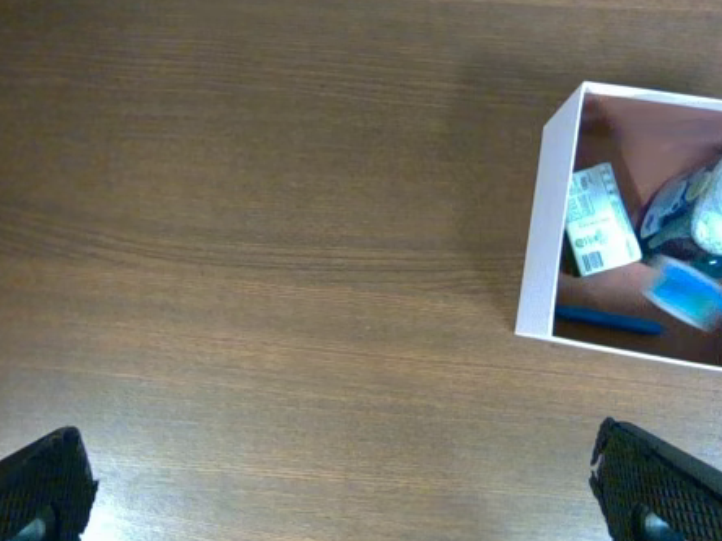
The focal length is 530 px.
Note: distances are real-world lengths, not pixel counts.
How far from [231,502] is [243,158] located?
30.7cm

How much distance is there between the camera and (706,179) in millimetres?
375

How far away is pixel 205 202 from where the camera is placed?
19.03 inches

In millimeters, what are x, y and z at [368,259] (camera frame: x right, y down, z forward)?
(6, -10, 472)

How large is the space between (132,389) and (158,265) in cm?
11.3

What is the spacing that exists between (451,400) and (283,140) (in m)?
0.278

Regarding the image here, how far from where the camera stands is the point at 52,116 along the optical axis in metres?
0.498

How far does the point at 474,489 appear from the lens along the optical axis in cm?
45.0

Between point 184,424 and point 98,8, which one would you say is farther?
point 98,8

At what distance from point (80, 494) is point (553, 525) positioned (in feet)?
1.467

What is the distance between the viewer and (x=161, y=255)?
48.0 centimetres

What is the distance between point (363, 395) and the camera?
1.512ft

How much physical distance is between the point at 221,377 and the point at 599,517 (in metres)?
0.343

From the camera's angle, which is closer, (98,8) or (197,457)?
(197,457)

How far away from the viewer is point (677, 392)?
0.452m

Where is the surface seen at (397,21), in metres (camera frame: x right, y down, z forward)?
(0.034, -0.234, 0.494)

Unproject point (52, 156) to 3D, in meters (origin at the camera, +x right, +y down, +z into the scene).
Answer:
(-0.294, -0.109, 0.494)

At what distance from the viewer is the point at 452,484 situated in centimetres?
45.1

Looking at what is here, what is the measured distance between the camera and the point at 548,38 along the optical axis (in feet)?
1.597

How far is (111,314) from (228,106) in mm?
221

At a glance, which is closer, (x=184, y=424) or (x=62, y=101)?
(x=184, y=424)
